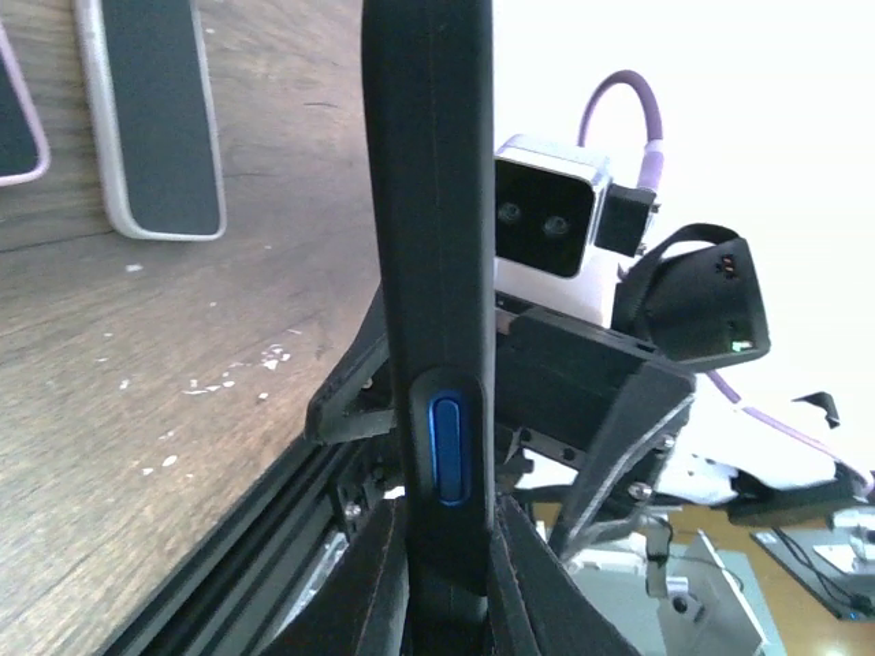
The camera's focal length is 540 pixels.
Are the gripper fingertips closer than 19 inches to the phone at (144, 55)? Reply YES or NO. YES.
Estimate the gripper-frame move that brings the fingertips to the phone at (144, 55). 6.1 inches left, then 3.4 inches up, then 9.4 inches forward.
